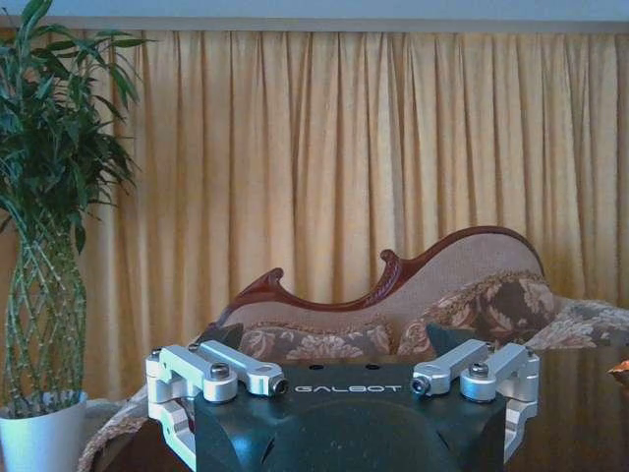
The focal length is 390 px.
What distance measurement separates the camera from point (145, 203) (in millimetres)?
2383

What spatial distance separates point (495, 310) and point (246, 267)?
1.453m

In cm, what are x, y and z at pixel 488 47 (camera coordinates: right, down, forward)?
(114.5, -128.2, 255.2)

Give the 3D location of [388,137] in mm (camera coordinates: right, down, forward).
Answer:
(458, -656, 2449)

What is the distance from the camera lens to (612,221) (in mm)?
2579

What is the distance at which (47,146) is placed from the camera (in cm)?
162.6

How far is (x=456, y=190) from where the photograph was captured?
2.544 m

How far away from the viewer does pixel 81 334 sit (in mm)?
1783

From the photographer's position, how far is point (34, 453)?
160.0cm

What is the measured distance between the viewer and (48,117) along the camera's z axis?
5.271 feet

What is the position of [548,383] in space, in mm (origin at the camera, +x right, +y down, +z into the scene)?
(354, 218, 585)

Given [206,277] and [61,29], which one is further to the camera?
[206,277]

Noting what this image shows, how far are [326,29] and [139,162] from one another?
1.439m

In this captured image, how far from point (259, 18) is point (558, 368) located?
2.377 metres

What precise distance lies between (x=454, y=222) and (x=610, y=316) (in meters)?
1.156

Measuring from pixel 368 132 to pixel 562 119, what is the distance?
4.337 feet

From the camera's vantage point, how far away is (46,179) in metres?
1.594

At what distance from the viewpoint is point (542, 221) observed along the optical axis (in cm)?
257.6

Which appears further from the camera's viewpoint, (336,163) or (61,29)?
(336,163)

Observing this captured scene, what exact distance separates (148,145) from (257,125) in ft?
2.240
